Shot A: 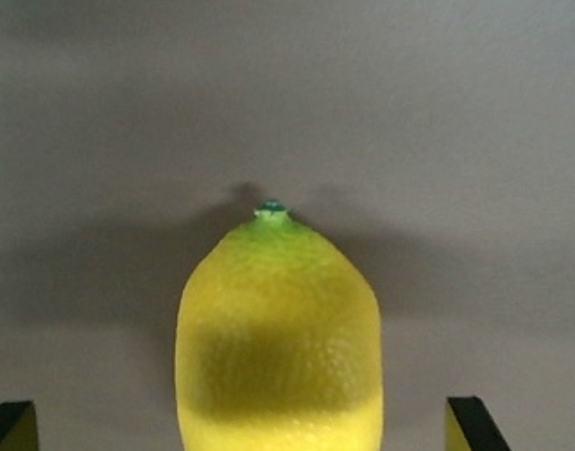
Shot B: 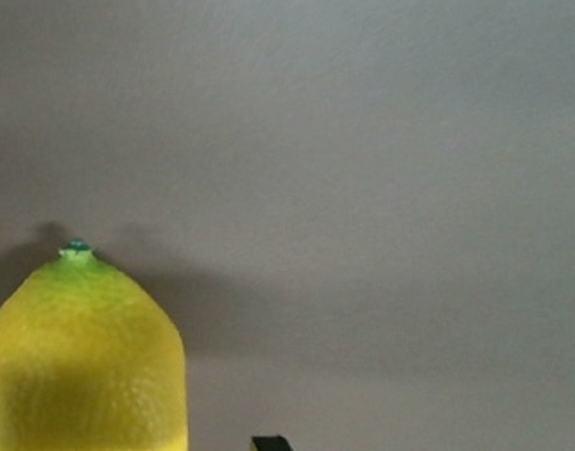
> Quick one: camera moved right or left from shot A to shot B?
right
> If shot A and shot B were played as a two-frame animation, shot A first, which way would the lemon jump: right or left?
left
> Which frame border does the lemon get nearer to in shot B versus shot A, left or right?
left
